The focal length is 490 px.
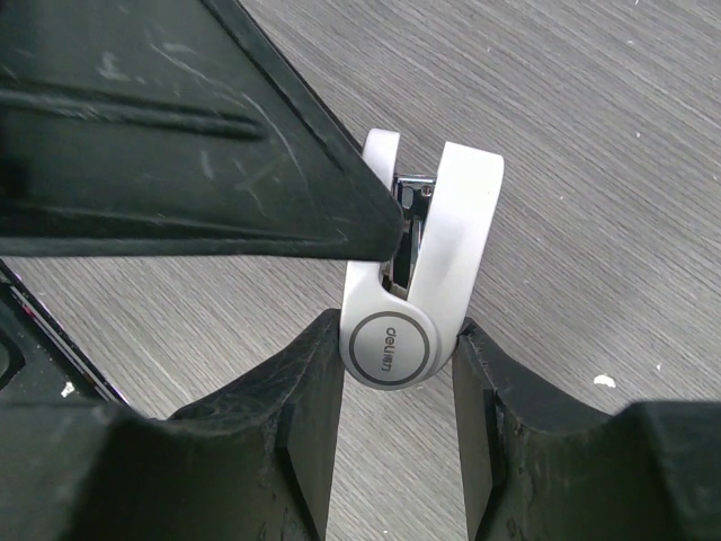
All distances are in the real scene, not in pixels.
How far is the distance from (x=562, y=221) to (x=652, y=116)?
0.246 ft

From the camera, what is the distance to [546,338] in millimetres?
244

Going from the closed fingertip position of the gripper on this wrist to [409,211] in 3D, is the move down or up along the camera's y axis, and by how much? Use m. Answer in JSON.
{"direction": "up", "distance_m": 0.032}

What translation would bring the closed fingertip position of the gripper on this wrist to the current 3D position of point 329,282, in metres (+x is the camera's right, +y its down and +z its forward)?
(-0.028, -0.011, 0.128)

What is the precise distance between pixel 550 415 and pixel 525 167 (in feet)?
0.696

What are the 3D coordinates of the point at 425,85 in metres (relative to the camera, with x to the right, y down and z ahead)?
(0.038, -0.108, 0.280)

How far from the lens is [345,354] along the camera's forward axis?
0.127 metres

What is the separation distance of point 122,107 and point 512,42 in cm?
24.5

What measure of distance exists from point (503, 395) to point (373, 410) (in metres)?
0.187

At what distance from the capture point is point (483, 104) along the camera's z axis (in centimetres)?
27.0

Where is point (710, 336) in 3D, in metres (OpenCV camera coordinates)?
(0.174, 0.033, 0.224)

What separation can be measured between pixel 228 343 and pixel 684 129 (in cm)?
27.6

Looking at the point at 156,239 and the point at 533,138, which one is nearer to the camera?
the point at 156,239

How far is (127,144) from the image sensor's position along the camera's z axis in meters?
0.092

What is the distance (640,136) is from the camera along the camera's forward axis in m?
0.246

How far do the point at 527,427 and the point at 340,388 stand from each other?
8.1 centimetres

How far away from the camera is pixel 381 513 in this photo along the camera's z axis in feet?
0.827

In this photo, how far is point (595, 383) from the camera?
235 millimetres

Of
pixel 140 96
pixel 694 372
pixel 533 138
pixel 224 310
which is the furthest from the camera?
pixel 224 310

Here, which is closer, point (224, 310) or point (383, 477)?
point (383, 477)

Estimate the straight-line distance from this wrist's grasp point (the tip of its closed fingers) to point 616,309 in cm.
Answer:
14.9

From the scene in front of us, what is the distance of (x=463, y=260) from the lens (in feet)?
0.390

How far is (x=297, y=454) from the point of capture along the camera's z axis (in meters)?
0.082

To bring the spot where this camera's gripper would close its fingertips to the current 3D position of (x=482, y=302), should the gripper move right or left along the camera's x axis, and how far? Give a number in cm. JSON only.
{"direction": "right", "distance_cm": 5.4}

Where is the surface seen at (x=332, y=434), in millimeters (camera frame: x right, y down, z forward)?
(-7, 41, 124)

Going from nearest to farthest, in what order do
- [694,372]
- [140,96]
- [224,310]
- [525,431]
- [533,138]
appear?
[525,431] < [140,96] < [694,372] < [533,138] < [224,310]
